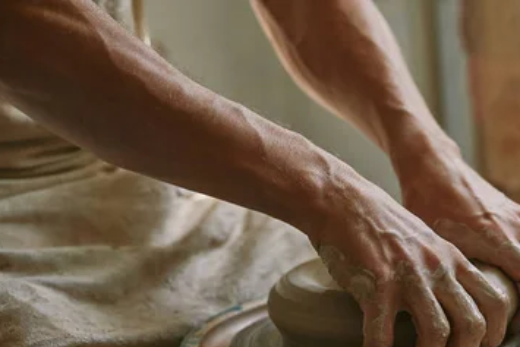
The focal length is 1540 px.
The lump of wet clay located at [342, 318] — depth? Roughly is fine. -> The range from the camera to the lump of wet clay located at [342, 318] is 118 centimetres.
